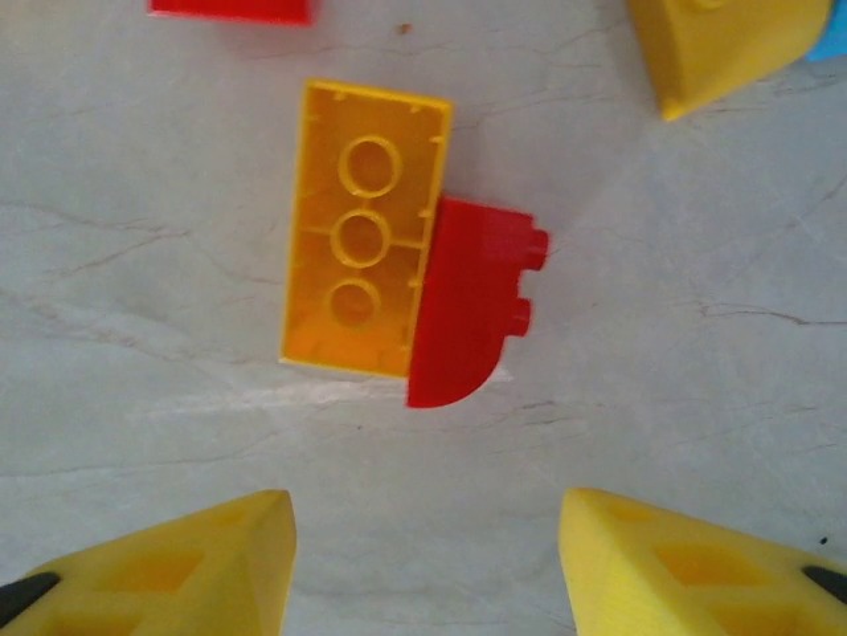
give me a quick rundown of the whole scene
An upturned yellow brick and a red brick with a curved side lie against each other near the middle of a grey, veined surface. Parts of other red, yellow and blue pieces show along the top edge. The open yellow gripper fingers come in from the bottom corners and aren't holding anything.
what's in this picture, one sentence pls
A wrist camera view of toy building bricks in yellow, red and blue on a grey marbled surface, with two yellow gripper fingers at the bottom.
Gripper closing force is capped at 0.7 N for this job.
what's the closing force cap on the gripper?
0.7 N
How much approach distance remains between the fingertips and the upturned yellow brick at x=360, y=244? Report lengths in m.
0.047
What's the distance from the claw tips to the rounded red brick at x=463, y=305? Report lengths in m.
0.043
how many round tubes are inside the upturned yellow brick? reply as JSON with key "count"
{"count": 3}
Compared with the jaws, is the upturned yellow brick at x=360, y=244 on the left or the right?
left
